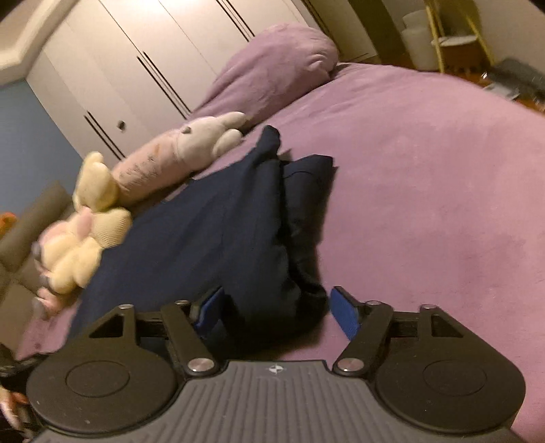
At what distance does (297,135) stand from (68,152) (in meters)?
2.686

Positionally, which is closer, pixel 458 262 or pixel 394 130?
pixel 458 262

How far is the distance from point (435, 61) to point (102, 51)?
2776mm

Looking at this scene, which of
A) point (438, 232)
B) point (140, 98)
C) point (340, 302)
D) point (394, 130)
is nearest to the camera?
point (340, 302)

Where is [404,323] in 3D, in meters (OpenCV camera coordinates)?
(0.046, 0.033, 0.079)

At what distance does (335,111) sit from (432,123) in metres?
0.216

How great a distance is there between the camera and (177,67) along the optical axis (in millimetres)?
1646

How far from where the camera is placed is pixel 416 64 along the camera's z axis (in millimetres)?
1561

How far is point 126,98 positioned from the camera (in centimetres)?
173.2

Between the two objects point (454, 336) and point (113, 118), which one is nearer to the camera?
point (454, 336)

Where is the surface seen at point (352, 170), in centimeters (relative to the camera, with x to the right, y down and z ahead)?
(8.1, -6.5, 25.7)

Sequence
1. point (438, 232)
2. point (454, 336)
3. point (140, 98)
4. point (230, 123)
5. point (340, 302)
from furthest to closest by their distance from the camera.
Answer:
point (140, 98), point (230, 123), point (438, 232), point (340, 302), point (454, 336)

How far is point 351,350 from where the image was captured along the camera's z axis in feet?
0.205

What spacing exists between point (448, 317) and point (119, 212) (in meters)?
0.804

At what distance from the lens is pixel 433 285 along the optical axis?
0.410 ft

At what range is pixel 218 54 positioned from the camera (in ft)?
5.294

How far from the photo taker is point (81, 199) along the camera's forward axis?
28.06 inches

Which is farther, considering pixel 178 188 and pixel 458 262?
pixel 178 188

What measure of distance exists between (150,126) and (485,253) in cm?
239.9

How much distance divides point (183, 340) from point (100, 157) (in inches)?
35.99

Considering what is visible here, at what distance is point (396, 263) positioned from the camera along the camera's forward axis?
0.152 metres

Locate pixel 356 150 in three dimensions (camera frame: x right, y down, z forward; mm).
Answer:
(94, -94, 278)

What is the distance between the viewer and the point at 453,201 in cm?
15.3
